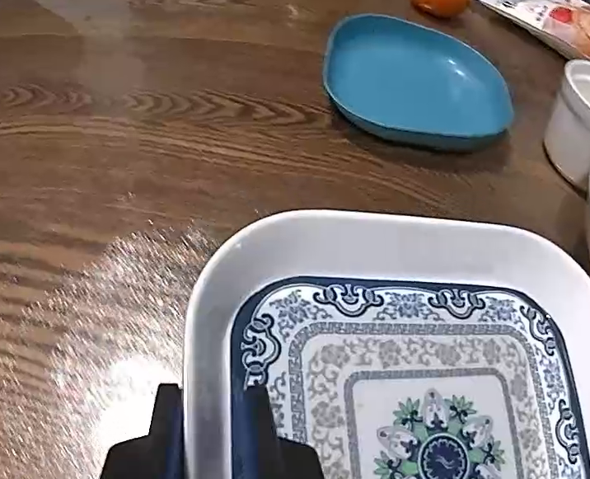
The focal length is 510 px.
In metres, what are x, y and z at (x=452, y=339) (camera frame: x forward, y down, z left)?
(0.161, 0.032, -0.053)

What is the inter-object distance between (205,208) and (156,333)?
0.253 feet

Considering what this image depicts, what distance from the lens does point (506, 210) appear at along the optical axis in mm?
297

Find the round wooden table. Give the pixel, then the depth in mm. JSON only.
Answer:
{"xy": [21, 197], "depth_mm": 259}

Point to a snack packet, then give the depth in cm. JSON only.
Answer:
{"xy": [573, 28], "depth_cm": 40.5}

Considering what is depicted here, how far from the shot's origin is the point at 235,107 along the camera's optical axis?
322 mm

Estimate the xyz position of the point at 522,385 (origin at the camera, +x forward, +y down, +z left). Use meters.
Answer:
(0.157, 0.048, -0.080)

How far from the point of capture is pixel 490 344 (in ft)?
0.535

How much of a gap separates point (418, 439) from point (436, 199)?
180 mm

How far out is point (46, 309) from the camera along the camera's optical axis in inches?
8.67

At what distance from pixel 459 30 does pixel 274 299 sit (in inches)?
15.30

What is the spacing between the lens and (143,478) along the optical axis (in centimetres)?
8.3

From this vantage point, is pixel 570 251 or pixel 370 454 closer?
pixel 370 454

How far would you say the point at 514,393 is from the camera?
155 millimetres

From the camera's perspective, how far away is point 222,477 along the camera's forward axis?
0.125m

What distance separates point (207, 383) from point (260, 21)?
34.3 cm

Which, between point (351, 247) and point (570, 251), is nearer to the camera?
point (351, 247)

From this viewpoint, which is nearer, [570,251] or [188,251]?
[188,251]

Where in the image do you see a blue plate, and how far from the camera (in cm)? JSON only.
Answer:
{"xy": [417, 86], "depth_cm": 35.3}

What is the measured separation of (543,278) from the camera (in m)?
0.175
